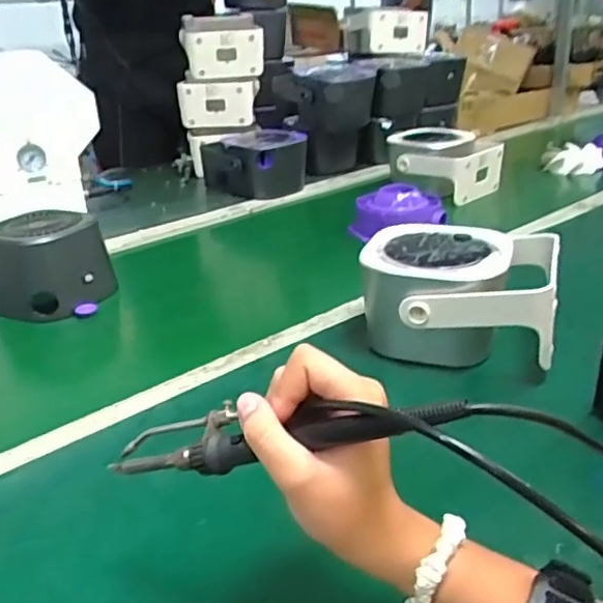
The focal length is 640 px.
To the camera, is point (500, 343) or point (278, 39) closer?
point (500, 343)

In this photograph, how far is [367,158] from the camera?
57.30 inches

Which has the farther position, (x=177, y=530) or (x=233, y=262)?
(x=233, y=262)

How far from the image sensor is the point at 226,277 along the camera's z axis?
54.01 inches

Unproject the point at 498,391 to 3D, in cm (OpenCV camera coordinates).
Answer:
(19.3, 8.8, 62.0)

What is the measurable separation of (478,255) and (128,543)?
1.318 ft

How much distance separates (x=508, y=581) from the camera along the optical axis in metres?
0.307

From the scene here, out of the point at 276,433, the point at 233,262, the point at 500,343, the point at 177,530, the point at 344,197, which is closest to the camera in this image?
the point at 276,433

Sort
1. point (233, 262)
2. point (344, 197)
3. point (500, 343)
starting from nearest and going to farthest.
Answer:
point (500, 343) → point (344, 197) → point (233, 262)

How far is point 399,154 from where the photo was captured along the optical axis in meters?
1.235

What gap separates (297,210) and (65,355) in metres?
0.611

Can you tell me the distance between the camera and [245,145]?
1219 millimetres

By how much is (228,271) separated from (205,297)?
0.079 meters

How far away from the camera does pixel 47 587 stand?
1.317 feet

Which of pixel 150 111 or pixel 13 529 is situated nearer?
pixel 13 529

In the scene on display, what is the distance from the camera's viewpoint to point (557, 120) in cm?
206.1

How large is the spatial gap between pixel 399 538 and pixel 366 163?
124.0 cm

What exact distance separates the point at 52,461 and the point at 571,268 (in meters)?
0.820

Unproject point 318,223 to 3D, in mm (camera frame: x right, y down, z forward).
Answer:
(34, -157, 1278)

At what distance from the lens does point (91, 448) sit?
51.2 centimetres

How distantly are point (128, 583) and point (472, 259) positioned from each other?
0.407m

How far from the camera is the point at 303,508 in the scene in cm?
29.3

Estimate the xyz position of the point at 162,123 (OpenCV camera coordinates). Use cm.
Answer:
(-35.2, -44.8, 161.3)
